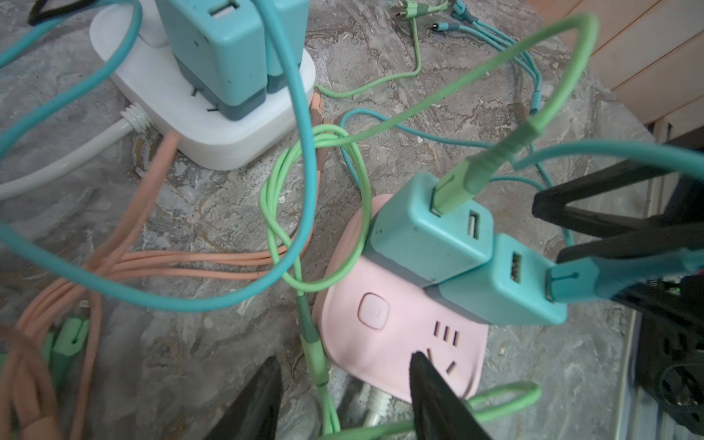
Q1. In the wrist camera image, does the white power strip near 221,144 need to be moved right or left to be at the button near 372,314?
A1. right

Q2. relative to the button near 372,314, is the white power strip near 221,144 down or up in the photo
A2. up

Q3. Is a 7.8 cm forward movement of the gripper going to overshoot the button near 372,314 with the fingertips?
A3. yes

